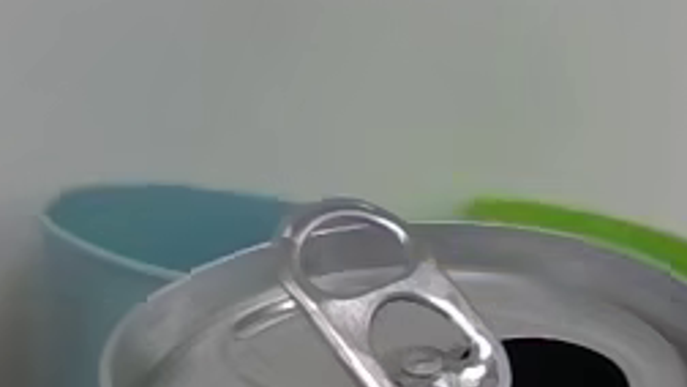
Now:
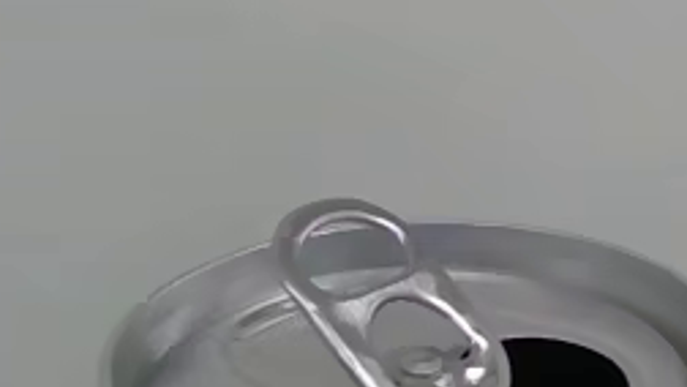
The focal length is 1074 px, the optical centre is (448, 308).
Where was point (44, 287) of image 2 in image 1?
out of view
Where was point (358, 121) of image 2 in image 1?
out of view
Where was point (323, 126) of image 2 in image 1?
out of view
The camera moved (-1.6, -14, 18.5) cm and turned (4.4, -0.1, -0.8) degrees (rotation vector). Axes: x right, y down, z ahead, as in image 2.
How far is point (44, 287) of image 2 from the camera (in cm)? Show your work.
Match in image 1: out of view, so can't triangulate
Depth by eye ≈ 29.4 cm
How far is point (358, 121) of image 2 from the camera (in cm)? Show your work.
Match in image 1: out of view, so can't triangulate
Depth by eye ≈ 34.1 cm
